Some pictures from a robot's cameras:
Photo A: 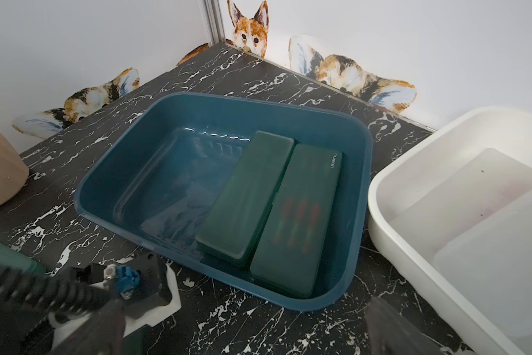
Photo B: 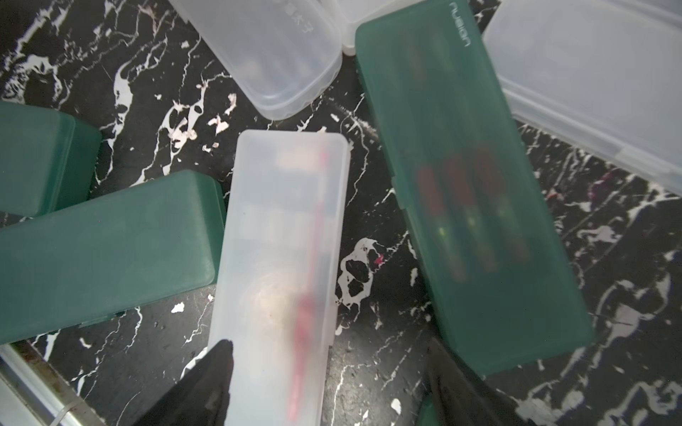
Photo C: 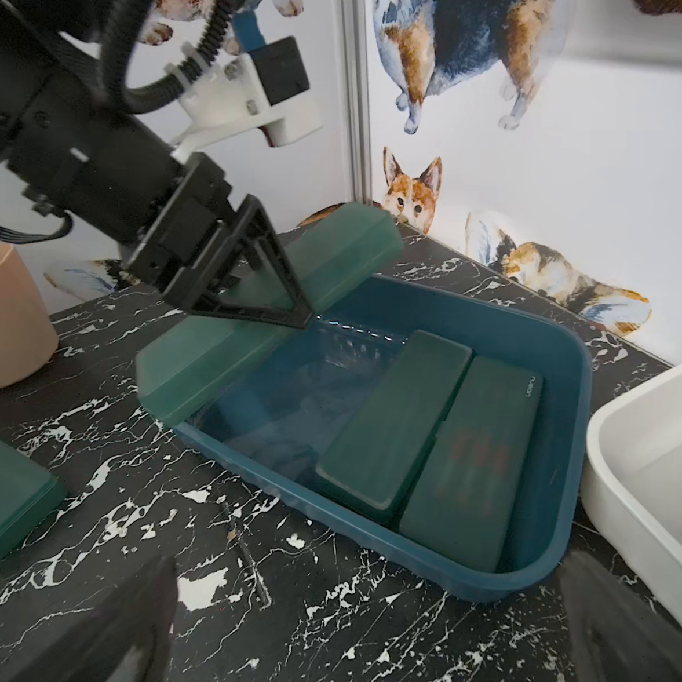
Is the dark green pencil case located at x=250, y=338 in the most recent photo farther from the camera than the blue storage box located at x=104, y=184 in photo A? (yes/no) No
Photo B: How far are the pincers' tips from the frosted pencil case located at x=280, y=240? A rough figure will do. Around 6 cm
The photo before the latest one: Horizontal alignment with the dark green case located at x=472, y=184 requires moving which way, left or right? Right
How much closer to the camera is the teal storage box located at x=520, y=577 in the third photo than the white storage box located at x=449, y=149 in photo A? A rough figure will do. 9 cm
